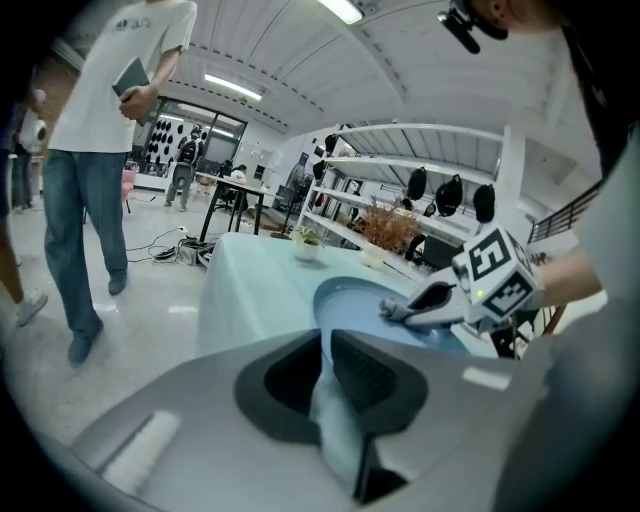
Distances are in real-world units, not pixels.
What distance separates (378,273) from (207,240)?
1983 mm

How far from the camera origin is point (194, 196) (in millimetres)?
3074

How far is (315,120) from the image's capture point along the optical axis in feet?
9.853

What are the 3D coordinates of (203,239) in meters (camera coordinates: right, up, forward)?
(-1.233, 0.154, 1.310)

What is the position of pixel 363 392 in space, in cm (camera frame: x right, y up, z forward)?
(2.3, -8.0, 6.8)

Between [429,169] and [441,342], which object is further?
[429,169]

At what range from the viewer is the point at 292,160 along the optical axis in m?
4.255

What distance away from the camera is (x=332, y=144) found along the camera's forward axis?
175.8 cm

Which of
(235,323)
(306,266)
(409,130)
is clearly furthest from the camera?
(409,130)

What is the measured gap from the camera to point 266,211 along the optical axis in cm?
381.5

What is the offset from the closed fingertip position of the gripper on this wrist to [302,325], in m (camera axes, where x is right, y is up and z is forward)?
(-0.032, -0.028, 0.052)

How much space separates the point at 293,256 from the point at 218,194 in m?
1.438

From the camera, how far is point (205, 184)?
3139 millimetres

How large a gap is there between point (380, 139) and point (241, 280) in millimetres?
2135

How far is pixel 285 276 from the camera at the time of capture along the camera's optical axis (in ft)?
0.831

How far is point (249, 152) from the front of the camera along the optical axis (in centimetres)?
345.5

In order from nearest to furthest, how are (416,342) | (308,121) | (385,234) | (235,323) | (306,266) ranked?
(235,323) → (416,342) → (306,266) → (385,234) → (308,121)

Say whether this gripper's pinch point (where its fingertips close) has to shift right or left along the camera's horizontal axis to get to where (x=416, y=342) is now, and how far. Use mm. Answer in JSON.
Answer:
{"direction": "right", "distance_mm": 131}

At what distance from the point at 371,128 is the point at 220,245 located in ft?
6.366

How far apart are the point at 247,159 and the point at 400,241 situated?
459.8 cm

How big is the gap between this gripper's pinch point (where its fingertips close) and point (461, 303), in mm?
172

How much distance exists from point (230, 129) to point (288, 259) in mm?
5321

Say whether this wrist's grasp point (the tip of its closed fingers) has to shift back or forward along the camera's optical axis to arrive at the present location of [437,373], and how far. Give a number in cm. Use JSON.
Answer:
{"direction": "back", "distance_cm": 6.9}

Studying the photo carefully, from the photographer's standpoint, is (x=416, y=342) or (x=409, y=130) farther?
(x=409, y=130)

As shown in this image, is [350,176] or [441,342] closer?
[441,342]

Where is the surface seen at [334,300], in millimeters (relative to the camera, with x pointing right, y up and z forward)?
(16, -69, 220)

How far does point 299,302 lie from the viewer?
0.662 feet
